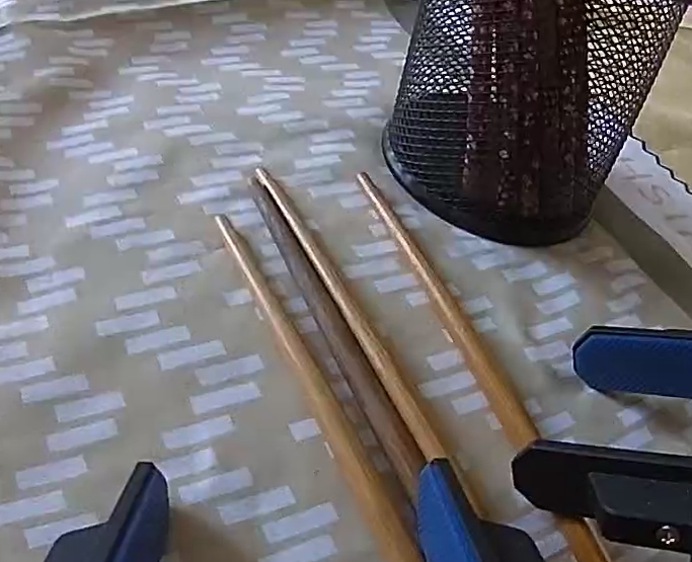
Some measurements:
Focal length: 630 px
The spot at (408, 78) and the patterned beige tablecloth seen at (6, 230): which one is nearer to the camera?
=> patterned beige tablecloth seen at (6, 230)
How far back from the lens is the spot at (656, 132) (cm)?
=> 27.8
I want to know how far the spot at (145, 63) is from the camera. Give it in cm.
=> 23.2
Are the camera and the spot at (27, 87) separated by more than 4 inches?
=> yes
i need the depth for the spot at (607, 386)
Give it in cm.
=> 16.0
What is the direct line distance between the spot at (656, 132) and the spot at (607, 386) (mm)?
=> 177
